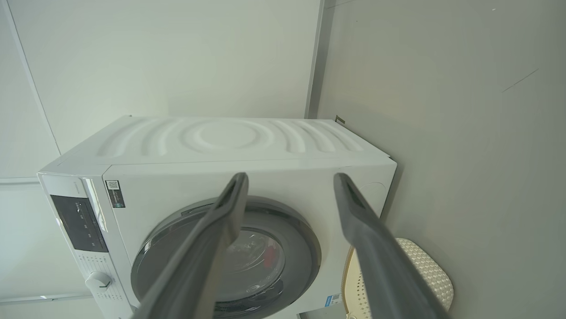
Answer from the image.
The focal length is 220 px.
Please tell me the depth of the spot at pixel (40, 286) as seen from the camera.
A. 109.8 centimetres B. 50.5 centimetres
A
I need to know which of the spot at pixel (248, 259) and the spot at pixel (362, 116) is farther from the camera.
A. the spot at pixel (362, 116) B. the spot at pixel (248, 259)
A
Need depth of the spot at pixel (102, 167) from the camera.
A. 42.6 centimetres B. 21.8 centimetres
A
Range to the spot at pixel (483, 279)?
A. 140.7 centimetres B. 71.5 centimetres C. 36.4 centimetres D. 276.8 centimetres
C
